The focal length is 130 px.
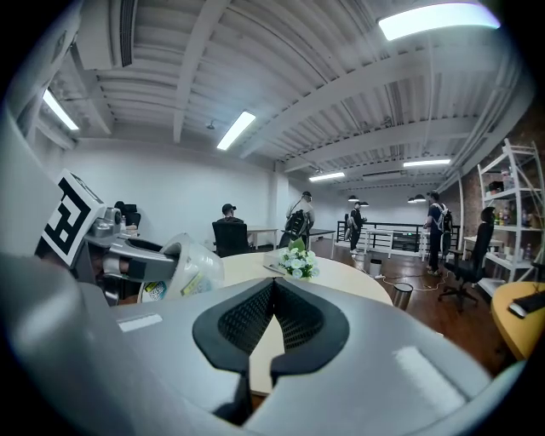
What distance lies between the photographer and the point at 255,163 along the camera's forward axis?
3790 millimetres

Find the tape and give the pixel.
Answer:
[183, 268]

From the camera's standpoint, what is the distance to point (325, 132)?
2.486m

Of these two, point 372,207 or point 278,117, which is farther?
point 372,207

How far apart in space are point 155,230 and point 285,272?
3.088 meters

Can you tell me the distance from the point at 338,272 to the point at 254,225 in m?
3.341

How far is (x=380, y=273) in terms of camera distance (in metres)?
1.886

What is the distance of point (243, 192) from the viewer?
11.824 feet

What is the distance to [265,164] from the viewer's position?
4.040 metres

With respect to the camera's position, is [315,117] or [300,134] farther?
[300,134]

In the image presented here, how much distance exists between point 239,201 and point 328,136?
9.307 ft

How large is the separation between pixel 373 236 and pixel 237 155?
5.180 metres

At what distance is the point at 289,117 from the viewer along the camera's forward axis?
6.132 ft

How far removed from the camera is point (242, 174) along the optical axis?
355.0 cm

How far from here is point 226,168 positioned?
322.2cm

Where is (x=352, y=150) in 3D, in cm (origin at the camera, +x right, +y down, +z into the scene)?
(179.6, -151.7, 252.6)

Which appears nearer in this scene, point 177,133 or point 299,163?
point 177,133

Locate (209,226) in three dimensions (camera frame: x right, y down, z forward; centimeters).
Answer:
(-162.5, 26.2, 302.2)
